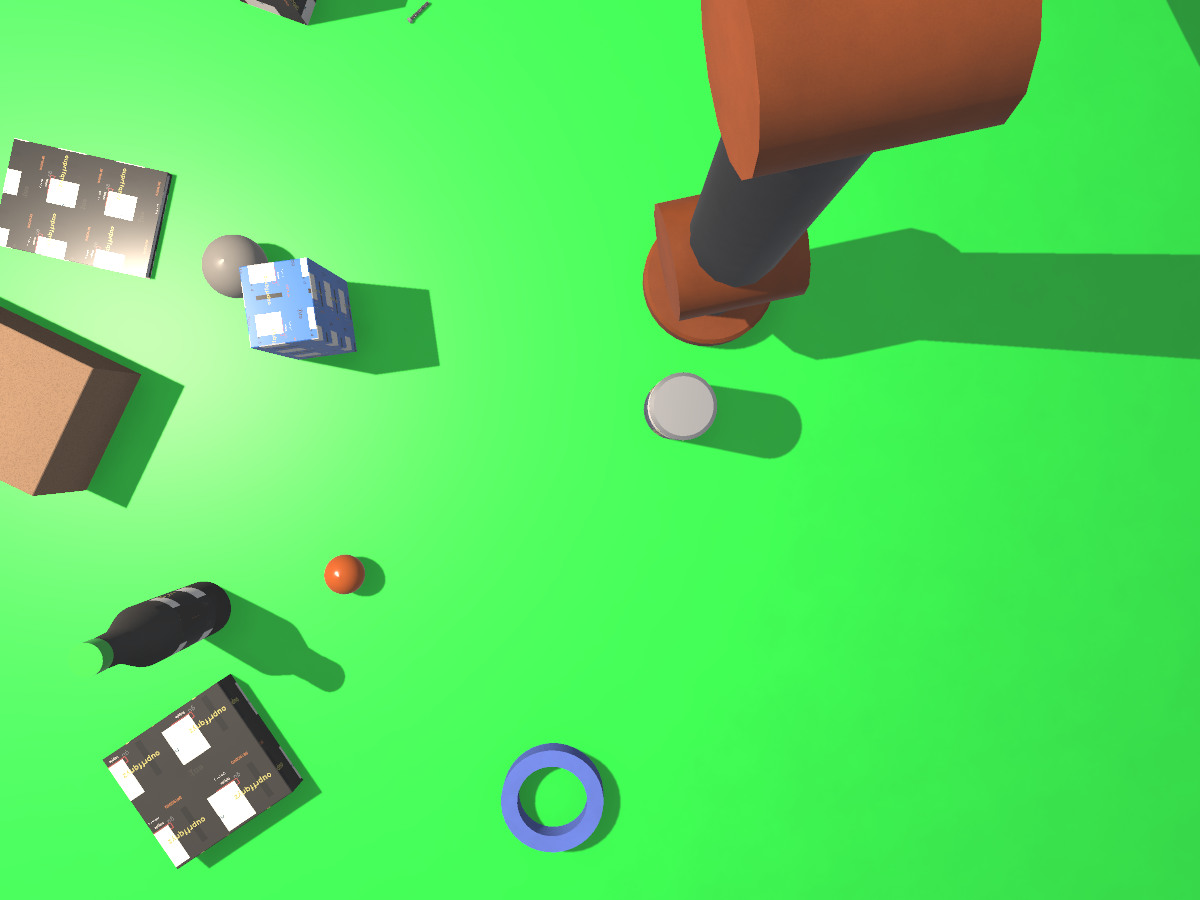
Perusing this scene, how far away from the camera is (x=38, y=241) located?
984mm

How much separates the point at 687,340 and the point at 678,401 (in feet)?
0.388

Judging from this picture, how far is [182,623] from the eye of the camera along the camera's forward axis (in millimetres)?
886

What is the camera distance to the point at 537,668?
3.288ft

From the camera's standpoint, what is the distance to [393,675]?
100.2 centimetres

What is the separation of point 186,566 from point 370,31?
2.041 feet

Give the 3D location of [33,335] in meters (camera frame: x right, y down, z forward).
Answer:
(-0.576, -0.116, 0.920)

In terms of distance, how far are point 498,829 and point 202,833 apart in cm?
31.5

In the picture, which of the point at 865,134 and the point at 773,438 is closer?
the point at 865,134

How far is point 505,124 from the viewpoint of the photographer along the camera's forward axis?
99.2 centimetres

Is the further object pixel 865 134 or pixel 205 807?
pixel 205 807

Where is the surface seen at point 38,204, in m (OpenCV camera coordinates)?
(-0.610, -0.267, 0.983)

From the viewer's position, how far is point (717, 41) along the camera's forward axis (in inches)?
16.49

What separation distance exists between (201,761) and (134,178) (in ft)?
2.077

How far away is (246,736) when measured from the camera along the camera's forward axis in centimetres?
96.7

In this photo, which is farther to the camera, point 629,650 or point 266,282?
point 629,650

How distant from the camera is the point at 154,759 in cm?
96.7
